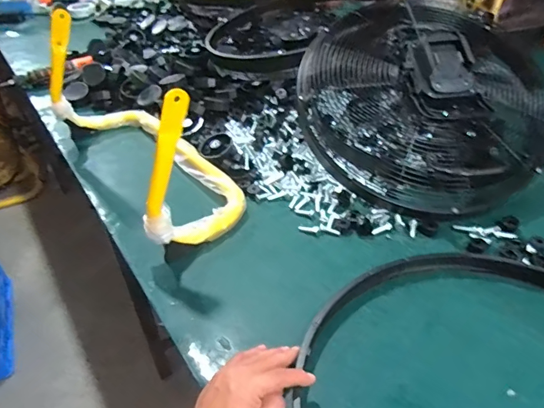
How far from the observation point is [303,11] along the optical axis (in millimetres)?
1373

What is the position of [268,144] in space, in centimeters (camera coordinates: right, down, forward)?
(-0.8, -12.2, 88.7)

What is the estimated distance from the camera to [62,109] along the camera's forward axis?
93.1 cm

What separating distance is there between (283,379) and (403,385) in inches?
6.04

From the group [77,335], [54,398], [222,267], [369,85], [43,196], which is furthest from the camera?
[43,196]

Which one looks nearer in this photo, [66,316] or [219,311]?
[219,311]

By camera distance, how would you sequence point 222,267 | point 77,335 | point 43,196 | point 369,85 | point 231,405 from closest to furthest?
point 231,405, point 222,267, point 369,85, point 77,335, point 43,196

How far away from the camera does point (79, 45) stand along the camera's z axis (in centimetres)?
173.6

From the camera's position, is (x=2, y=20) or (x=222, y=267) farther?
(x=2, y=20)

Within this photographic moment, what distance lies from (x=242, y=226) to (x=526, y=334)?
42.7 centimetres

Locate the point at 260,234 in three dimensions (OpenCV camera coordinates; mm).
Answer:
(-19, 51, 707)

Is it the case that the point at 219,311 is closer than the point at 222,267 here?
Yes

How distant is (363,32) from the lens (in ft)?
3.027

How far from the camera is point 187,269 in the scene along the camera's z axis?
0.648 meters

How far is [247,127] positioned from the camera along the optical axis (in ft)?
3.080

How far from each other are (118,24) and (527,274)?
5.856ft

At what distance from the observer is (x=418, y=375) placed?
50.6 cm

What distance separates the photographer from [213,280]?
62.6 centimetres

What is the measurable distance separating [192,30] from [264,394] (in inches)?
57.61

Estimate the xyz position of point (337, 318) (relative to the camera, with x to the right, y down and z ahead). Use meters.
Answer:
(0.087, 0.153, 0.571)

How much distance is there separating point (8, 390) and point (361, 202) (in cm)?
135.5

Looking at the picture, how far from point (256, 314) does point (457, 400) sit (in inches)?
9.98

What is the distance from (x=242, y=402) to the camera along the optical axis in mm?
410
